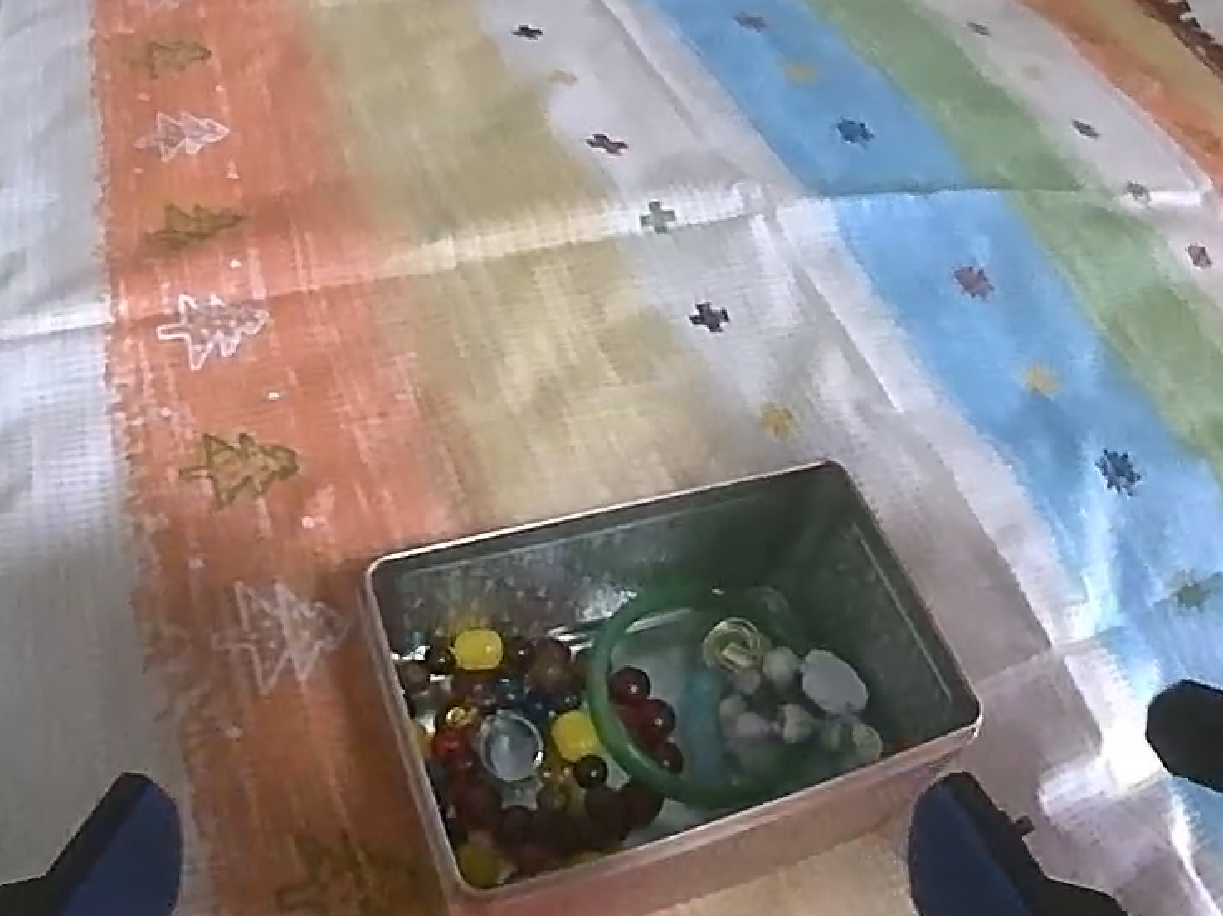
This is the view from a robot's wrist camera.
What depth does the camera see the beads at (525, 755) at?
approx. 28.8 centimetres
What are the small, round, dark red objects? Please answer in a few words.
Dark red beads
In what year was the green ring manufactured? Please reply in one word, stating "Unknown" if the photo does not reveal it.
Unknown
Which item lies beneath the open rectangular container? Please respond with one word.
Tablecloth
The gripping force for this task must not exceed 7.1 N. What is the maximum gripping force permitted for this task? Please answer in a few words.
7.1 N
